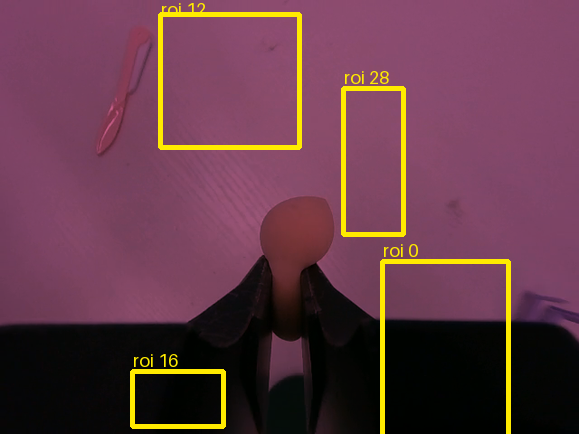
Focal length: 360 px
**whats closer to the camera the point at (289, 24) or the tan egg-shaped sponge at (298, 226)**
tan egg-shaped sponge at (298, 226)

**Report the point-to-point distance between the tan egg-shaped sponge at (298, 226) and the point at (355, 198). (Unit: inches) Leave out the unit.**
5.7

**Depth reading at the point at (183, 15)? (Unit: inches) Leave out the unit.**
11.1

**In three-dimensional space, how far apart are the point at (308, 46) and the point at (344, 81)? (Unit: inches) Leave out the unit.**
1.6

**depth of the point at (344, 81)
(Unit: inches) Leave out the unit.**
11.2

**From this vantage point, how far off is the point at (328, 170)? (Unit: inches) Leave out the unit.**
10.7

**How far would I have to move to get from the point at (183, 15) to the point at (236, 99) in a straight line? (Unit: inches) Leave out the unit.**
3.3

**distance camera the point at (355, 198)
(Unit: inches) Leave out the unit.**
10.6

